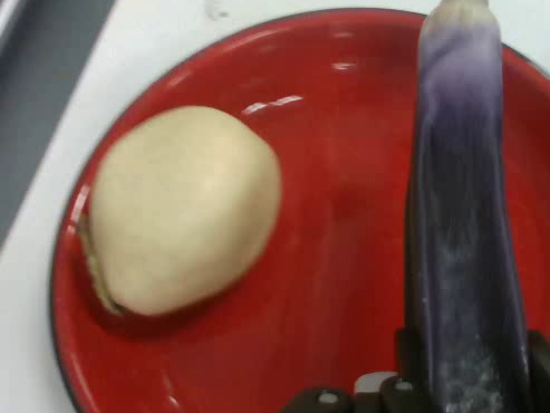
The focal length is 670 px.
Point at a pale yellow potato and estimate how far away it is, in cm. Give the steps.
Position in the image: (184, 200)
Endpoints: (92, 240), (278, 170)
Span in the image = √((278 - 92)² + (240 - 170)²) = 199 px
True span ≈ 8.0 cm
Distance = focal length × true span / span in the image = 670 × 8.0 / 199 = 26.9 cm
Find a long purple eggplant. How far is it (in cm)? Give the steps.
Position in the image: (464, 308)
Endpoints: (407, 228), (506, 220)
Span in the image = √((506 - 407)² + (228 - 220)²) = 99 px
True span ≈ 2.6 cm
Distance = focal length × true span / span in the image = 670 × 2.6 / 99 = 17.6 cm
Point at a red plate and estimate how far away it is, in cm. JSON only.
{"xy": [170, 392], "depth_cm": 29.2}
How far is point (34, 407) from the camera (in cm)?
29.9
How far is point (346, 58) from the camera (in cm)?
33.2
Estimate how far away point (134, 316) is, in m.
0.302
